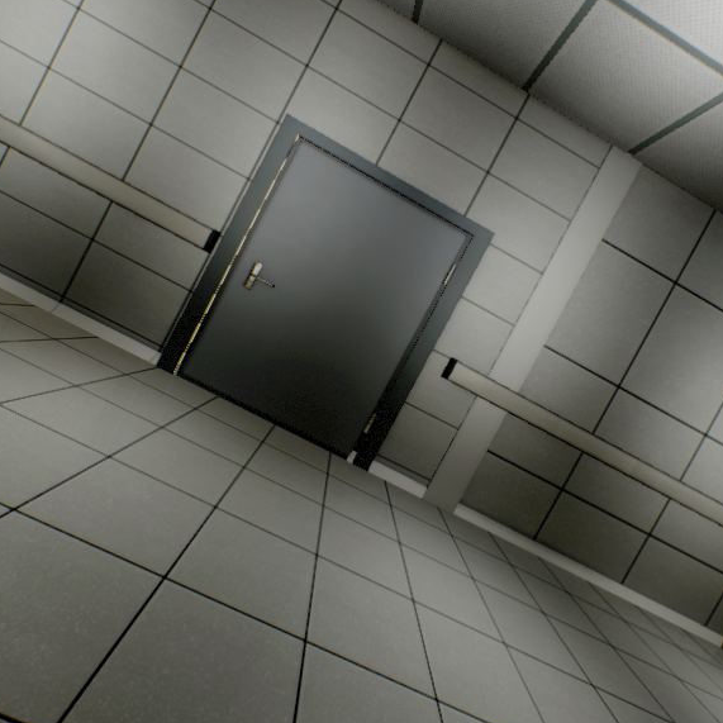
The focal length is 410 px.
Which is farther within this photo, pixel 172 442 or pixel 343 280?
pixel 343 280

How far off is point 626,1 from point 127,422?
354cm

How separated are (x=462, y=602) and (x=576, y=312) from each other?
7.94ft

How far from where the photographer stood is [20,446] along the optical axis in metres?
1.59

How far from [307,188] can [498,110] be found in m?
1.65

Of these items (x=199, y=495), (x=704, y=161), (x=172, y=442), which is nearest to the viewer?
(x=199, y=495)

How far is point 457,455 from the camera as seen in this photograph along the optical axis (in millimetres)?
3371

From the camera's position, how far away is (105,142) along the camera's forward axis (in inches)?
121

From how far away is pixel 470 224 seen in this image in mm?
3194

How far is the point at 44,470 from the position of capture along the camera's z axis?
5.02ft

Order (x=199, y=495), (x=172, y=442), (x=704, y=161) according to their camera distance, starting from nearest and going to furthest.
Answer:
(x=199, y=495)
(x=172, y=442)
(x=704, y=161)

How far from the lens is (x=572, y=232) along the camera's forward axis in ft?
10.6

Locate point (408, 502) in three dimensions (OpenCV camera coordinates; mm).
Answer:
(368, 1076, 3143)

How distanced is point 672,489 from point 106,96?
555 cm

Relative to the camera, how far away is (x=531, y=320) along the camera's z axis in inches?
129

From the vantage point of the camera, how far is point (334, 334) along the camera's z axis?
10.7 feet

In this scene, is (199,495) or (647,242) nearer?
(199,495)

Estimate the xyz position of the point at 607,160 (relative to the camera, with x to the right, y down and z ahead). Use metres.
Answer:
(2.01, -1.65, 3.18)

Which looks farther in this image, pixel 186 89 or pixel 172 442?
pixel 186 89

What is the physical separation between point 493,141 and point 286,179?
1.68 m

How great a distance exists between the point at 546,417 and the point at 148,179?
368 cm

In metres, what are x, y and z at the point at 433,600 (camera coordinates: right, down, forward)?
(0.35, 1.16, 1.99)

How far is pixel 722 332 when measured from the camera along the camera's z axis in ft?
11.1
